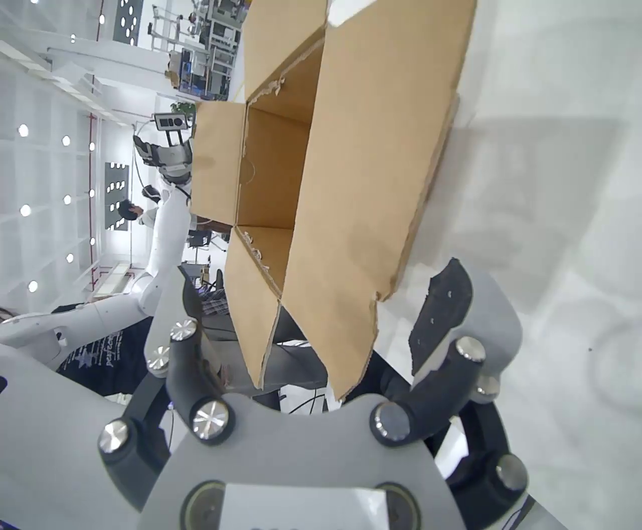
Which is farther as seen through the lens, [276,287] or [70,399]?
[70,399]

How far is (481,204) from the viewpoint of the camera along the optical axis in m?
0.226

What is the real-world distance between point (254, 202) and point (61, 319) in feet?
1.735

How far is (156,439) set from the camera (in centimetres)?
6.9

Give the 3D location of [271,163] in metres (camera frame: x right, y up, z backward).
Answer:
(-0.074, 0.170, -0.432)

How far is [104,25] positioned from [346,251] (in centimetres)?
862.3

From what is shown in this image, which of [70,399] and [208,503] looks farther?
[70,399]

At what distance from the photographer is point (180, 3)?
4.619 metres

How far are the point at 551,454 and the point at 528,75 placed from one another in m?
0.319

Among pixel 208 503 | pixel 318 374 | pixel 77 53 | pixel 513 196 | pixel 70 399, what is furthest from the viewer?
pixel 77 53

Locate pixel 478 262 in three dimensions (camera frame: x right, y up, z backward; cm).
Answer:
(16.5, -0.5, -22.7)

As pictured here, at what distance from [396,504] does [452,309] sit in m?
0.057

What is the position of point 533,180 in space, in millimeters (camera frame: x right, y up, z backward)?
(189, 65, -187)

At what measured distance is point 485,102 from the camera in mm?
220

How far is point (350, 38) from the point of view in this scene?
14.7 cm

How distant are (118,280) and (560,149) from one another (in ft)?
25.766

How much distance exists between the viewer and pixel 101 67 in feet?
16.492

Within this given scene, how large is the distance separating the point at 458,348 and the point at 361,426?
0.119 ft

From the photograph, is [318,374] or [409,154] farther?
[318,374]

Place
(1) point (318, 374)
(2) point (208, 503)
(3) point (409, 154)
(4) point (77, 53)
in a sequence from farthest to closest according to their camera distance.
(4) point (77, 53) > (1) point (318, 374) > (3) point (409, 154) > (2) point (208, 503)

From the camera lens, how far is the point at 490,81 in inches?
8.41

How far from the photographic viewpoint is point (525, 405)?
0.188 metres

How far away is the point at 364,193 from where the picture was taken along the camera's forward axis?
0.148m
